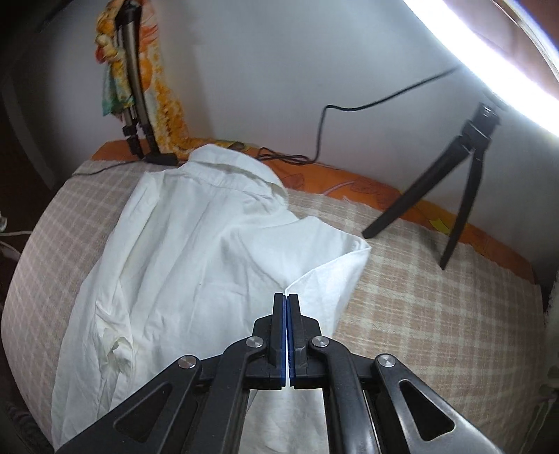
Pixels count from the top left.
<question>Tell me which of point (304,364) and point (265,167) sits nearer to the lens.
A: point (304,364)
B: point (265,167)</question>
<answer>A</answer>
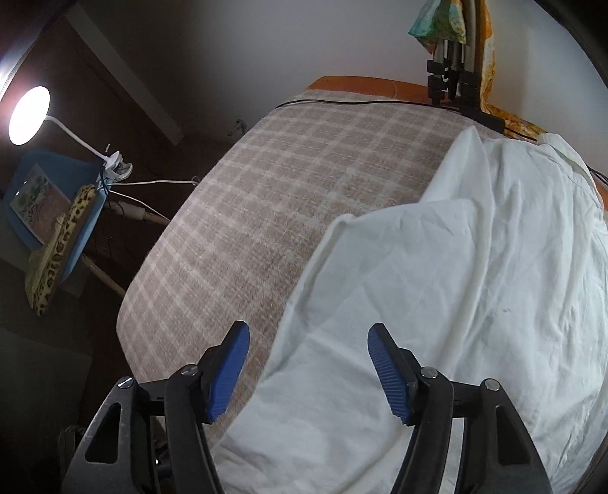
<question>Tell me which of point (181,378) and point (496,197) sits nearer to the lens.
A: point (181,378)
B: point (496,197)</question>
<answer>A</answer>
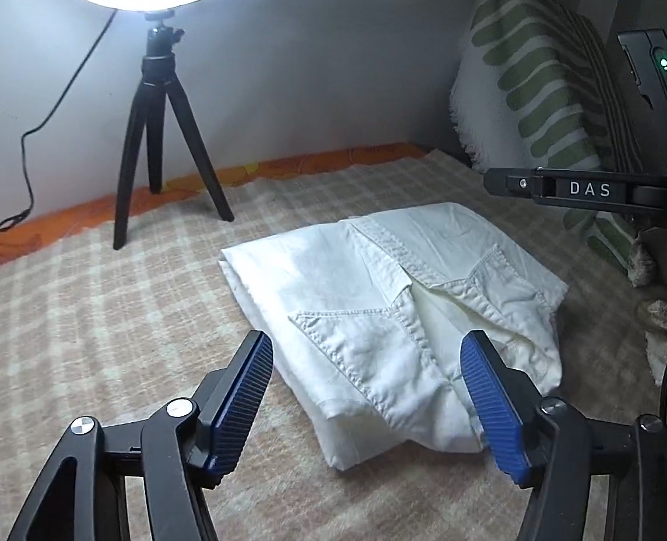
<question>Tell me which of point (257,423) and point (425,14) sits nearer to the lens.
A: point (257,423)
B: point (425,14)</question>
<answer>A</answer>
